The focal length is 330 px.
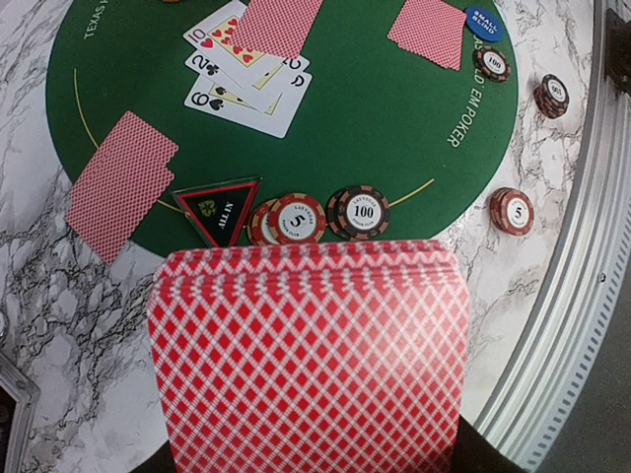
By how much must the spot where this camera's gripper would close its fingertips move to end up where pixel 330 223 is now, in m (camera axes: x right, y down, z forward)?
(0.006, -0.068, 0.149)

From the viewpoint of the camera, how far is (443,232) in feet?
0.842

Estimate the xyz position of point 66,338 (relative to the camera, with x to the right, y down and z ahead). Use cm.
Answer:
(-21.3, 8.0, 21.4)

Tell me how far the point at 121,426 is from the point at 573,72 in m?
0.611

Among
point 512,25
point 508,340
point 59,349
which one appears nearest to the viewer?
point 59,349

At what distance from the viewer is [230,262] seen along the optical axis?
62mm

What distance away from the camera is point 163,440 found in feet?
0.721

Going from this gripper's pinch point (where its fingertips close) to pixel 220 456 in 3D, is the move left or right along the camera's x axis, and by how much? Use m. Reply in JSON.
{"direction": "left", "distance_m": 0.021}

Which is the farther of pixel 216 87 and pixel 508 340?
pixel 508 340

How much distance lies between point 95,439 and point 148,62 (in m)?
0.334

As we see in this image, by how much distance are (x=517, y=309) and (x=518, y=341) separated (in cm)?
3.0

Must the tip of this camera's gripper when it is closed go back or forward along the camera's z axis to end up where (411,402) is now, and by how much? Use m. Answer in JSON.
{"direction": "back", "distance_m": 0.031}

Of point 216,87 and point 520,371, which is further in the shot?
point 520,371

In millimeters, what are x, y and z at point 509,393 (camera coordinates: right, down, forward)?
(178, 143, 260)

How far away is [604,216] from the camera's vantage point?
28.6 cm

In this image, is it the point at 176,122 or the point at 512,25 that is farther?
the point at 512,25

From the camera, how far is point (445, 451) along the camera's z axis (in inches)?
2.52

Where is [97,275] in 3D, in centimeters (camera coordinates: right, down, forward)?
(-17.8, 2.6, 22.2)

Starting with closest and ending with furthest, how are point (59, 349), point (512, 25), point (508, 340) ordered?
1. point (59, 349)
2. point (508, 340)
3. point (512, 25)

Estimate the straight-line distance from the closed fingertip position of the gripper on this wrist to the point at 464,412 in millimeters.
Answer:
226

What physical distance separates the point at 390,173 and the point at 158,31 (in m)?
0.246

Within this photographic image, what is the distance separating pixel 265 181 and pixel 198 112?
0.080 metres

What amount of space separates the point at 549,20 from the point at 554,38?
35 millimetres

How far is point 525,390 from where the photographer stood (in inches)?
10.32

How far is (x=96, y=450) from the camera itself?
0.210 meters

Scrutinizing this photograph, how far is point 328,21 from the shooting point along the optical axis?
255 millimetres

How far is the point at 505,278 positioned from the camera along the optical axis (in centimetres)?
26.3
